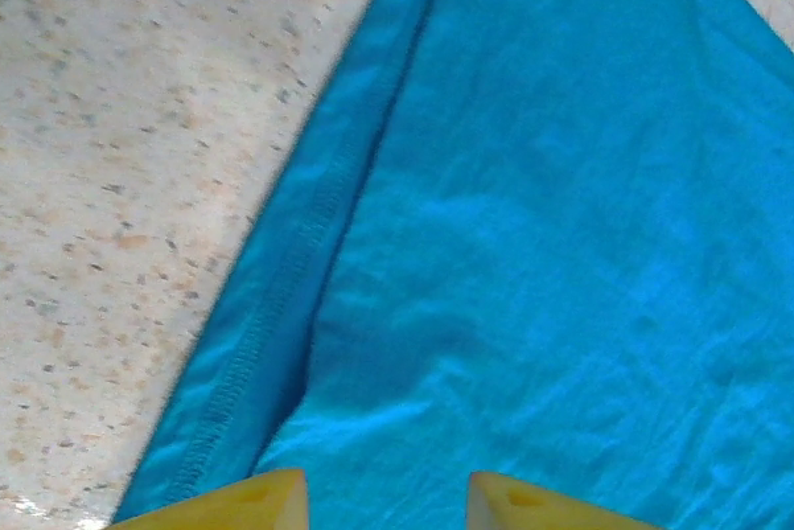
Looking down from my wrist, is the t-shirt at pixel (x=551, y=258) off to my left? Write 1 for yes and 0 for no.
0
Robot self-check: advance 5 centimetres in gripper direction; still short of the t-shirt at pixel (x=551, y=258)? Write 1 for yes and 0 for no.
1
